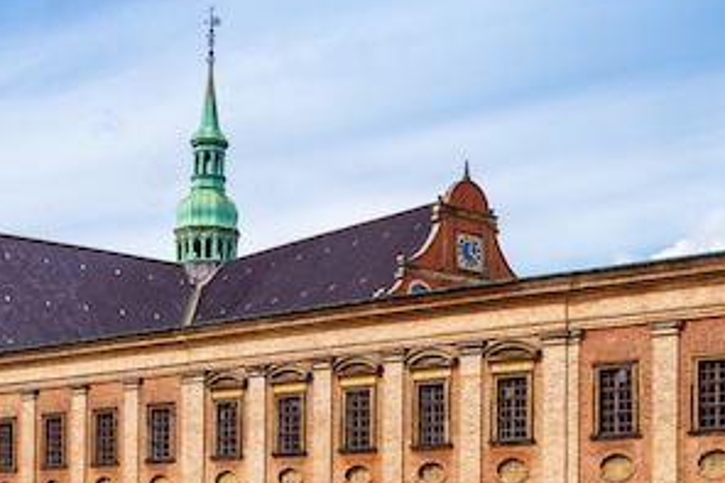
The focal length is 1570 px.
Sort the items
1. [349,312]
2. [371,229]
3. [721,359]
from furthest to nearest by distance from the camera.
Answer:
[371,229] > [349,312] > [721,359]

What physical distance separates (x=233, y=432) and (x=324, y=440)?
13.8ft

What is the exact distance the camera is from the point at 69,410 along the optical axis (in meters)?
55.7

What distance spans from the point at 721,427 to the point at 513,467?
250 inches

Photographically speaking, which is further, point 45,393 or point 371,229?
point 371,229

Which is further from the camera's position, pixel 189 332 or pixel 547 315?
pixel 189 332

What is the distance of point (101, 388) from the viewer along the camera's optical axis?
54749mm

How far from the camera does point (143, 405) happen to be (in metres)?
53.3

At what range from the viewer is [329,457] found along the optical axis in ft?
155

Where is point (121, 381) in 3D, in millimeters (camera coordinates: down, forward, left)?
(4818, 54013, 8324)

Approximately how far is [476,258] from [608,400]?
1229 inches

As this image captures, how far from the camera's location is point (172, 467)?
52.0m

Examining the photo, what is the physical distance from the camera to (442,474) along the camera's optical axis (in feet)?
146

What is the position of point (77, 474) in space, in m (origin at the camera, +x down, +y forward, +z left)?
(8.15, 54.79, 9.99)

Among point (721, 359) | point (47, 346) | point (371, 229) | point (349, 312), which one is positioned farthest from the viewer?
point (371, 229)

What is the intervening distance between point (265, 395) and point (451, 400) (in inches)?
290

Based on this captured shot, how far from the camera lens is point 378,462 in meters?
46.1

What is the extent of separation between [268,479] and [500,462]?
349 inches

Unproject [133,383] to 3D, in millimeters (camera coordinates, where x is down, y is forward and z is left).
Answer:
(4857, 53522, 7829)

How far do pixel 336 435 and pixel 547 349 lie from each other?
26.6 feet

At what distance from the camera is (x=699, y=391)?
39.5 meters

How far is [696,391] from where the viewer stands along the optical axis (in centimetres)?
3952
